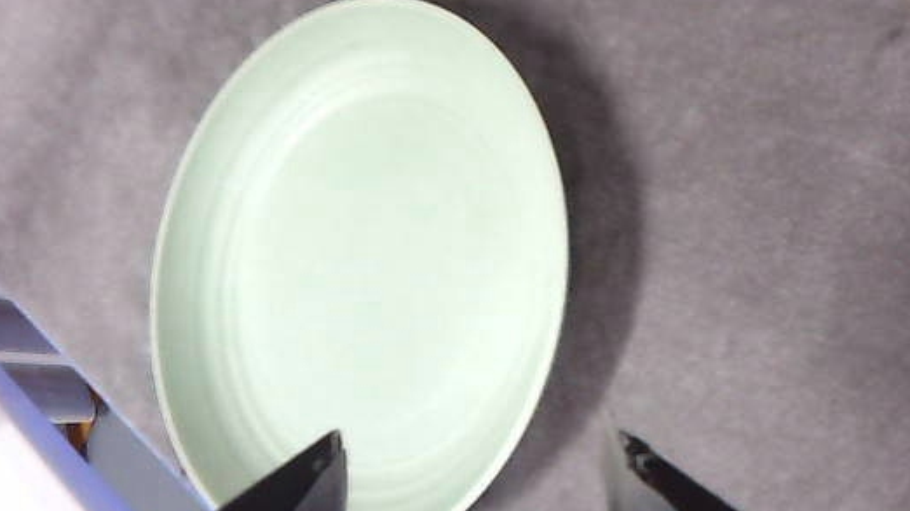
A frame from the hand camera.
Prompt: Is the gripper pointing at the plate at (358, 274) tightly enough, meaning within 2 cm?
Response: No.

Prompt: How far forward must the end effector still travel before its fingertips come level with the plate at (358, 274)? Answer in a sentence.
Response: The approach depth from the fingertips to the plate at (358, 274) is about 17.1 cm.

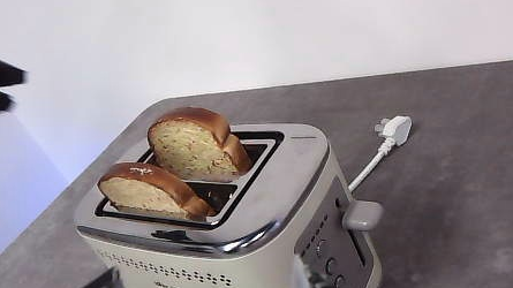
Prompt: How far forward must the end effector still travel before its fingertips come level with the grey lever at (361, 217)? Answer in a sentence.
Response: The approach depth from the fingertips to the grey lever at (361, 217) is about 26.0 cm.

